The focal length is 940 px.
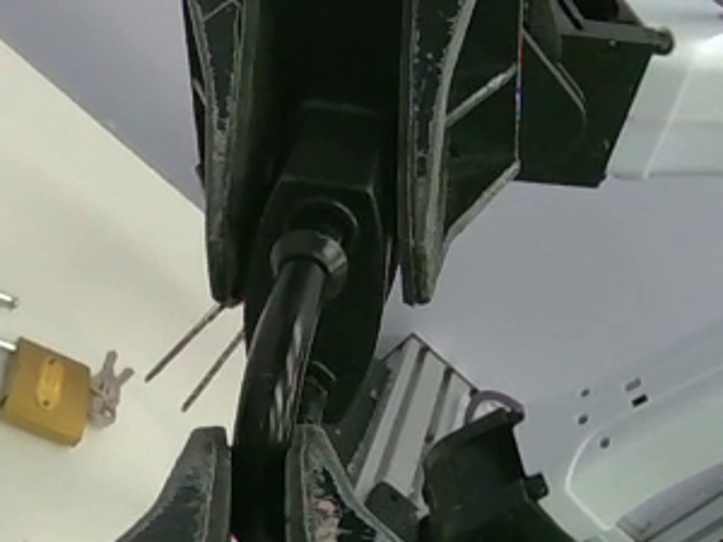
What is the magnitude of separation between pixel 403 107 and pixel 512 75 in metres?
0.049

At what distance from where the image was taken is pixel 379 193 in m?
0.175

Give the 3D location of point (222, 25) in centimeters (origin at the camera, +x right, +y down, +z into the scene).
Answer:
(-2.8, -4.9, 18.9)

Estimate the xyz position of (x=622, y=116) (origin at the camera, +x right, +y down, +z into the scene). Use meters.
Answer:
(0.087, -0.052, 0.329)

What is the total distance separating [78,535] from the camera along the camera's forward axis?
458mm

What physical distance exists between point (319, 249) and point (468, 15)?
6.1 centimetres

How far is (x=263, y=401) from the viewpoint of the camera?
13.9 cm

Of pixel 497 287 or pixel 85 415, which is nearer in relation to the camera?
pixel 85 415

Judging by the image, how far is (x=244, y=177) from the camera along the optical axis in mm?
176

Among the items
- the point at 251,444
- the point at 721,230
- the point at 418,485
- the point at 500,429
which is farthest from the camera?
the point at 721,230

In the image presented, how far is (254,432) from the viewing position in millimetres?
136

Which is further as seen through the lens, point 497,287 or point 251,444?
point 497,287

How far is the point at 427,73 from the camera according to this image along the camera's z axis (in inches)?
7.07

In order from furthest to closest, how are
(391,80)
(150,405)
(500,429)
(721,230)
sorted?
(721,230)
(150,405)
(500,429)
(391,80)

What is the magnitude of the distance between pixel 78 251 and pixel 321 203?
47.6 centimetres

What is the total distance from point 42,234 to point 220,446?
507mm

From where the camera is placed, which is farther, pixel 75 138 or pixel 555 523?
pixel 75 138

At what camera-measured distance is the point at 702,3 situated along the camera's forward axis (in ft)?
1.150

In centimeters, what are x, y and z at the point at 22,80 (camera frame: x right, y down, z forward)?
(-25.8, -14.5, 70.2)

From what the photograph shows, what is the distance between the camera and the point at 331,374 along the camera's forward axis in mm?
180

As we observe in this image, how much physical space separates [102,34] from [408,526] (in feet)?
1.542

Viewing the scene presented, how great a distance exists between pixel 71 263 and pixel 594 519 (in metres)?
0.352

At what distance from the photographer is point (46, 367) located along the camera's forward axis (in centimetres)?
49.9
